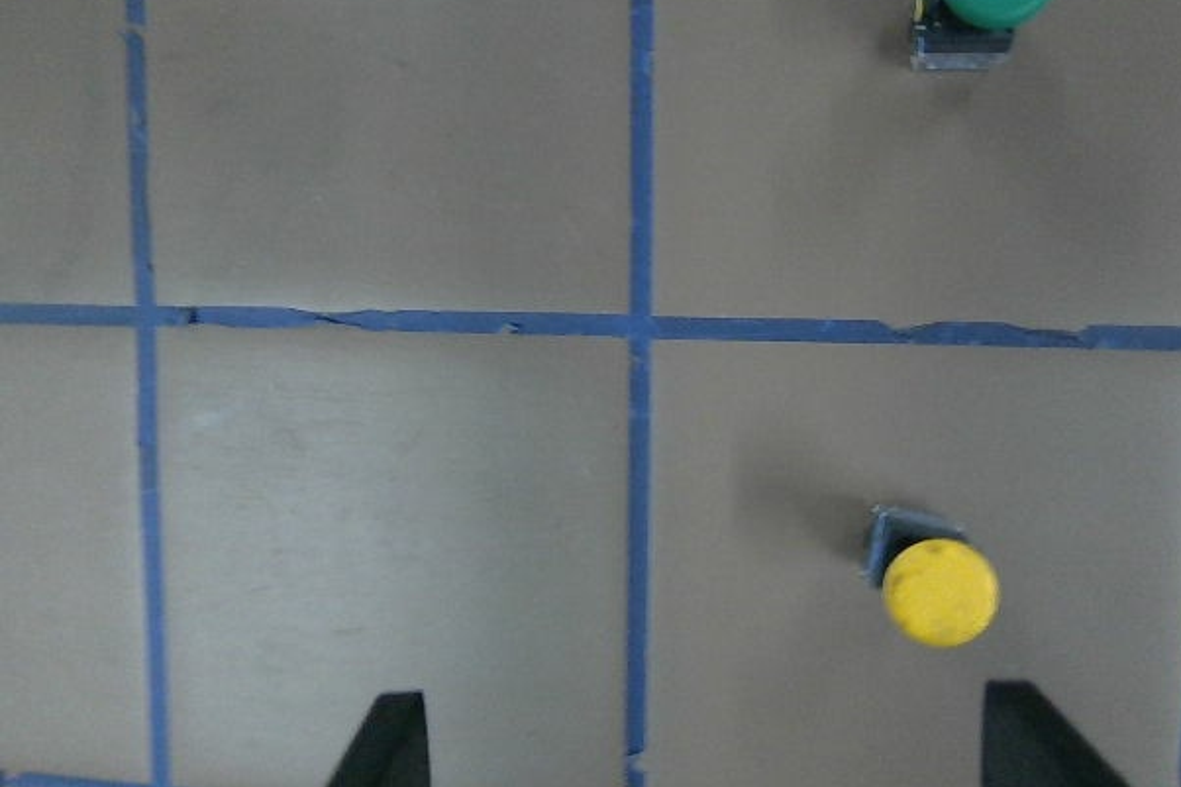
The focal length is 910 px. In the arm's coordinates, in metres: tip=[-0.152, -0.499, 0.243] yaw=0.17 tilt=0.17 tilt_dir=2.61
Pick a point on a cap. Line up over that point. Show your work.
Cap: pixel (938, 593)
Where the gripper would land: (732, 505)
Error right in the image ~ 0.073 m
Error up in the image ~ -0.020 m
Image right, in the arm's axes = (cos(yaw), sin(yaw)) = (cos(0.17), sin(0.17)) = (0.986, 0.169)
Image up, in the arm's axes = (-sin(yaw), cos(yaw)) = (-0.169, 0.986)
Move = error right * image right + error up * image up = 0.073 * (0.986, 0.169) + (-0.020) * (-0.169, 0.986) = (0.075, -0.007) m
New position = tip + move = (-0.152, -0.499) + (0.075, -0.007) = (-0.077, -0.506) m
Distance to move = sqrt(0.075**2 + (-0.007)**2) = 0.075 m
Lined up already (within 0.02 m)? 0.075 >= 0.02, so no
